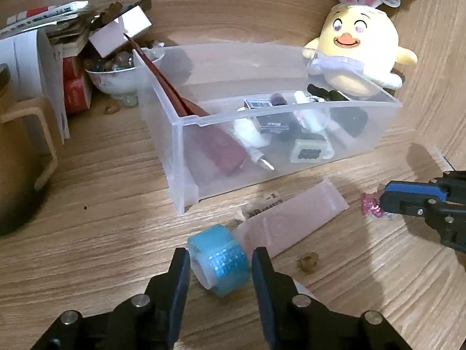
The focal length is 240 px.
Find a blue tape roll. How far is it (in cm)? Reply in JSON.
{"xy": [218, 260], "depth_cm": 11.3}
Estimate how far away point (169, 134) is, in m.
0.132
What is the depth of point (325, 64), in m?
0.298
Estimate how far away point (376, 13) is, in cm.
25.7
